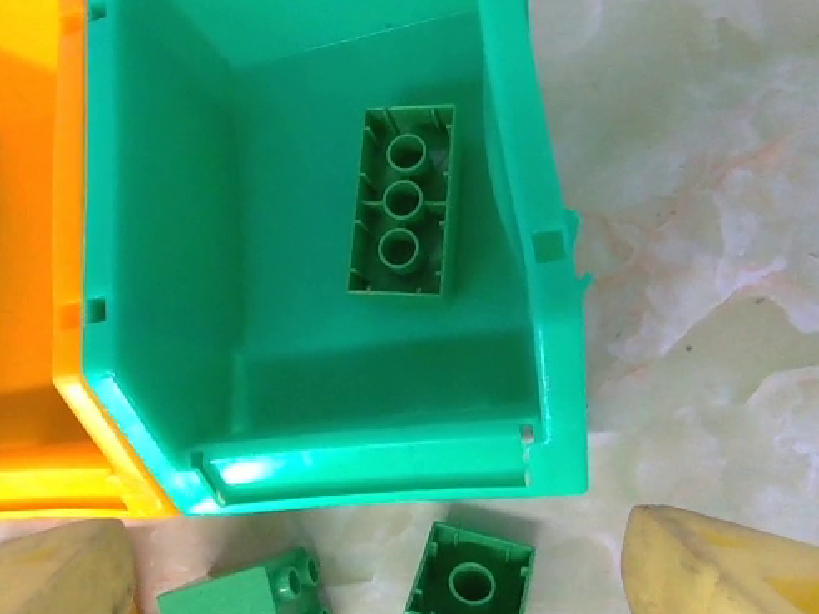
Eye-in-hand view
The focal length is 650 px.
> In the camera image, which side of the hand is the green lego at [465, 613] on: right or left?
Right.
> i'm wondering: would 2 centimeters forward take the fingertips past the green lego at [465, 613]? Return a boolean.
False
